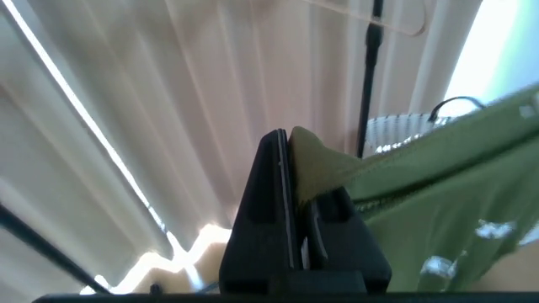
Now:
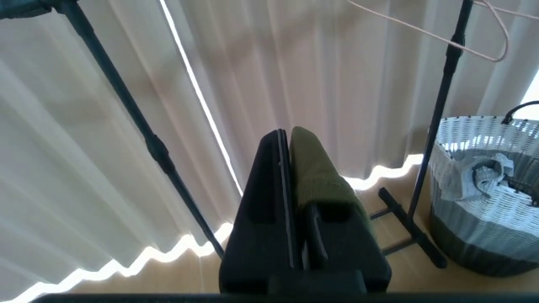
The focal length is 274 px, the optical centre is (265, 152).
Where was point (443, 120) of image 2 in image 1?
[373, 121]
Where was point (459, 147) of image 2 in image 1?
[392, 148]
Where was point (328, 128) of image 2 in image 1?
[254, 133]
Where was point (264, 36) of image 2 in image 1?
[156, 21]
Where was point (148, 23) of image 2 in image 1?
out of view
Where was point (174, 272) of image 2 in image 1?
out of view
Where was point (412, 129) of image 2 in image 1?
[348, 131]
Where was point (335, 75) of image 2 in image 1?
[254, 72]
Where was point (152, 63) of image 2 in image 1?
out of view
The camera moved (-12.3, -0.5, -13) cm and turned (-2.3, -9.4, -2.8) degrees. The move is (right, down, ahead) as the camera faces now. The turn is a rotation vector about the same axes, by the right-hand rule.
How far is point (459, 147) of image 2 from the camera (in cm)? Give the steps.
Same point in image 1: (392, 148)
Lens distortion: small
Corrected for the turn = (392, 148) rotated by (2.3, 9.4, 2.8) degrees = (452, 144)
Shift in x = 452 - 459 = -7 px, too small to triangulate
Depth ≈ 95.4 cm
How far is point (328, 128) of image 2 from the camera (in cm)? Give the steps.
Same point in image 1: (254, 133)
Lens distortion: small
Corrected for the turn = (254, 133) rotated by (2.3, 9.4, 2.8) degrees = (300, 122)
Shift in x = 300 - 328 = -28 px
Pixels from centre = 300 - 265 = 35 px
Depth = (focal length · move right - pixels from centre · move ahead) / shift = (274 · (-12.3) - 35 · (-13)) / (-28) = (-3370.2 - (-455)) / (-28) = -2915.2 / (-28) = 104.1 cm
